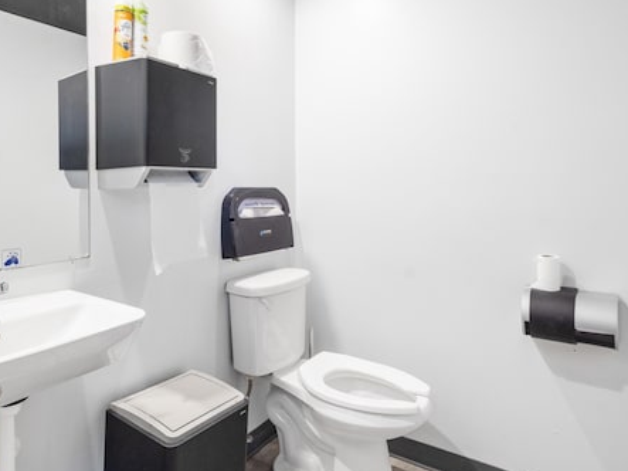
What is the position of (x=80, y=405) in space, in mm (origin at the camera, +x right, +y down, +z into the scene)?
(-717, 516, 1310)

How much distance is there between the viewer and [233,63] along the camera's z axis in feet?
6.12

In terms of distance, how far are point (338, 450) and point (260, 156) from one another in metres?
1.28

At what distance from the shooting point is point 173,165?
1352mm

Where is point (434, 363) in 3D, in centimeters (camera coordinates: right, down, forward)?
(52, 56, 201)

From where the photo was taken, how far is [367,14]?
2042mm

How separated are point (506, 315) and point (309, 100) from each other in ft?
4.42

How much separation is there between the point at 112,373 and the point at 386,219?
131 centimetres

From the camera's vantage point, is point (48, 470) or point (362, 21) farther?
point (362, 21)

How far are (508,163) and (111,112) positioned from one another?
1.49 meters

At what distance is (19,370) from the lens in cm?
85

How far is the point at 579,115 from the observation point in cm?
167

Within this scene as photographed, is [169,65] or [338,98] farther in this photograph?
[338,98]

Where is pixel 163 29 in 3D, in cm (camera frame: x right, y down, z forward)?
(-55, -75, 153)

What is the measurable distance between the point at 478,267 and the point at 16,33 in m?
1.82

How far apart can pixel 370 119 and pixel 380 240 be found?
57cm

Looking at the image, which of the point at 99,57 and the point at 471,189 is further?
the point at 471,189

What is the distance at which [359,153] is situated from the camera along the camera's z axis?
6.95 feet

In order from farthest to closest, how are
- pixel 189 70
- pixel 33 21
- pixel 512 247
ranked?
1. pixel 512 247
2. pixel 189 70
3. pixel 33 21

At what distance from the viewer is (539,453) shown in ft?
5.95

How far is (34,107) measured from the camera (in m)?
1.18

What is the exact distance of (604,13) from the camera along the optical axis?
1609 mm

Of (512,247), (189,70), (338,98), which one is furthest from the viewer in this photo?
(338,98)
